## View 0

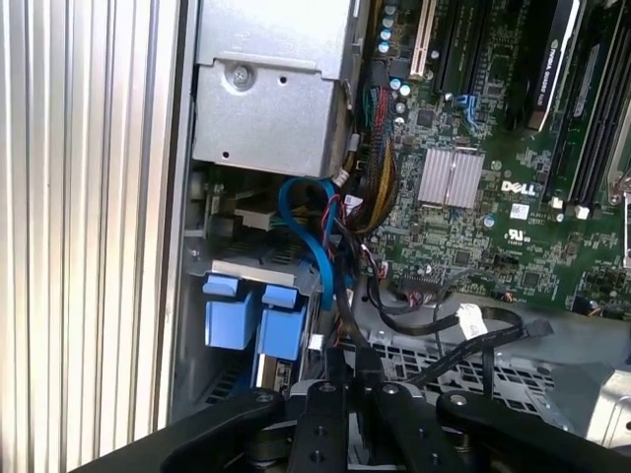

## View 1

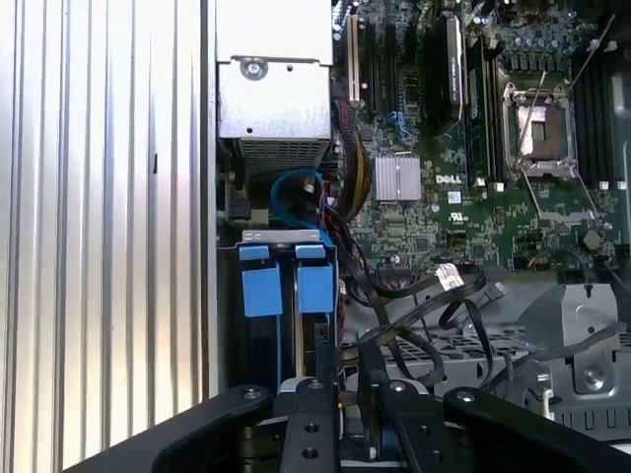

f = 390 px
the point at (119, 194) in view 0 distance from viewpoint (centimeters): 18.8
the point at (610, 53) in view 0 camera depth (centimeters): 25.8
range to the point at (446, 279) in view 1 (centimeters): 24.8
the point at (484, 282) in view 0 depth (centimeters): 32.1
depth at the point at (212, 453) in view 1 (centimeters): 9.5
